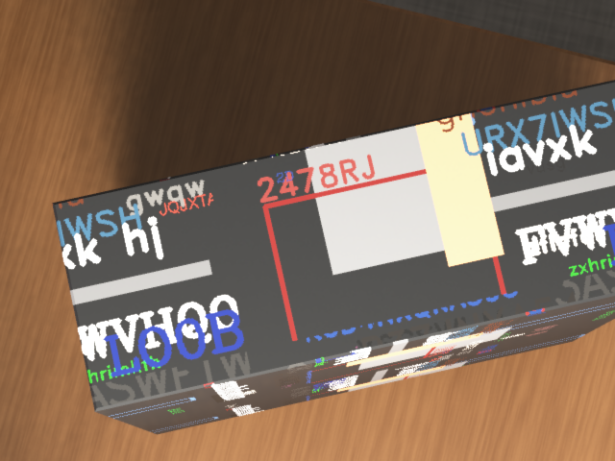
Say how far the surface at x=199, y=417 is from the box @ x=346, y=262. 16.2 centimeters
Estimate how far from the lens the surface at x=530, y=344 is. 64.1 centimeters
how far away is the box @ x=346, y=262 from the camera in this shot 48.5 centimeters
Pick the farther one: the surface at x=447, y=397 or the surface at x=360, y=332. The surface at x=447, y=397
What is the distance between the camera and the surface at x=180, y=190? 48.8 centimeters
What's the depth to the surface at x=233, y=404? 59.9 centimeters
